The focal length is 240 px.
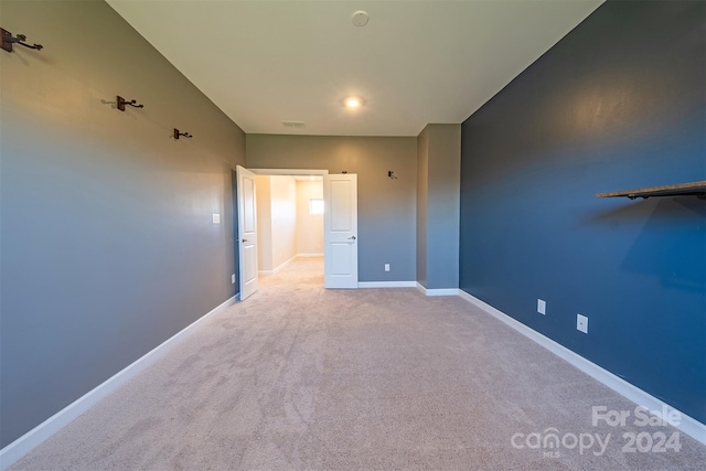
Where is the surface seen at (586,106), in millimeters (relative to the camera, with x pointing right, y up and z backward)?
(1746, 966, -1824)

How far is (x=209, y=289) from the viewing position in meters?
2.94

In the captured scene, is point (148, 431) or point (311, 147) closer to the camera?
point (148, 431)

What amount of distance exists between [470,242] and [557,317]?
1552mm

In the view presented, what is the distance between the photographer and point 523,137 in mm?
2453

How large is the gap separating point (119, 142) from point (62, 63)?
19.2 inches

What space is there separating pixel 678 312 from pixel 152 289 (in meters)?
3.57

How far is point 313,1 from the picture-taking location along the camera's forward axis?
1678 millimetres

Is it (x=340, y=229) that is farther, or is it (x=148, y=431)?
(x=340, y=229)

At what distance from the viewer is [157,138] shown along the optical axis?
2.14m

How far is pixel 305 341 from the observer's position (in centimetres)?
240

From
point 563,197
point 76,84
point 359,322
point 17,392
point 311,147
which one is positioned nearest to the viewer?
point 17,392

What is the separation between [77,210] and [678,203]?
3.47 meters

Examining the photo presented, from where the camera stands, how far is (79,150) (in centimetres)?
151

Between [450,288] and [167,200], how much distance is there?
3.82m

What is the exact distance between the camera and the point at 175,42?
6.70 feet

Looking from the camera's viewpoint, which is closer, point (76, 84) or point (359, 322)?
point (76, 84)

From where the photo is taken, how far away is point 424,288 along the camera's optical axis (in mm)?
3949

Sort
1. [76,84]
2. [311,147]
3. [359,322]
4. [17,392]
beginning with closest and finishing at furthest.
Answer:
[17,392], [76,84], [359,322], [311,147]

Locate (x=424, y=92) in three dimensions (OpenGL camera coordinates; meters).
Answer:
(0.83, 1.66, -2.83)

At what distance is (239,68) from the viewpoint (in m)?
2.38

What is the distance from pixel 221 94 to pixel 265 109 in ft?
1.75

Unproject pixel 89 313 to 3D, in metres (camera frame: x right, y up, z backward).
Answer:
(-1.68, -0.50, -1.56)
